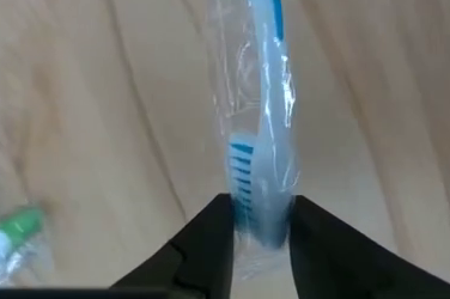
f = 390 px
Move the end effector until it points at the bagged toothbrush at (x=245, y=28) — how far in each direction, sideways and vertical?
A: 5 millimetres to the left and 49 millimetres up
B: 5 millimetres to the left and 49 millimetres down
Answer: A
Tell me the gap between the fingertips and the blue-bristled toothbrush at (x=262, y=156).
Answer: 19 millimetres.
